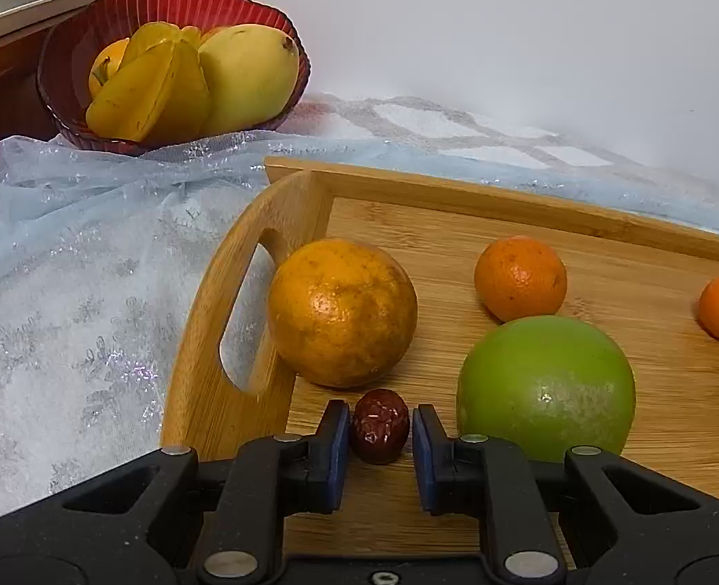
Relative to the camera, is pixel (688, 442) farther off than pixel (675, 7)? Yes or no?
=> No
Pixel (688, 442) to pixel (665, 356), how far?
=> From pixel (688, 442) to pixel (665, 356) it is 5.3 centimetres.
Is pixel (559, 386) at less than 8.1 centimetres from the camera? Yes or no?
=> No
